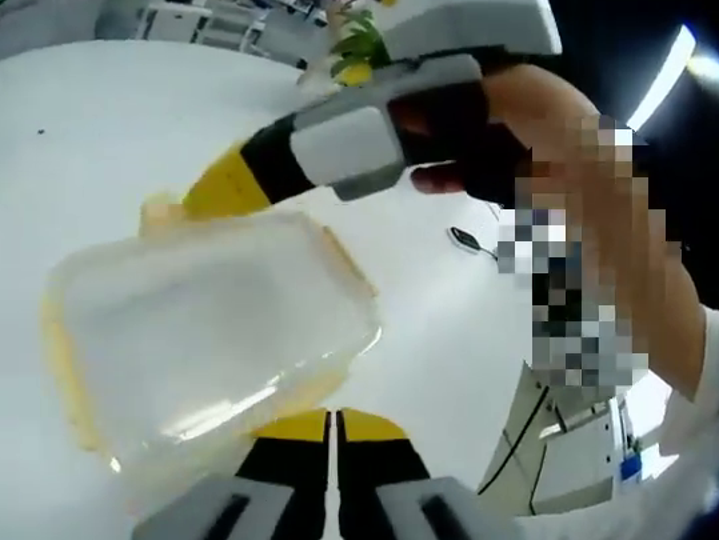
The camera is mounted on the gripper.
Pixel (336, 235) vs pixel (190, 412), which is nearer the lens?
pixel (190, 412)
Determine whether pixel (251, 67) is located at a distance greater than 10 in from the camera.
Yes
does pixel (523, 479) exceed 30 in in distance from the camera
Yes
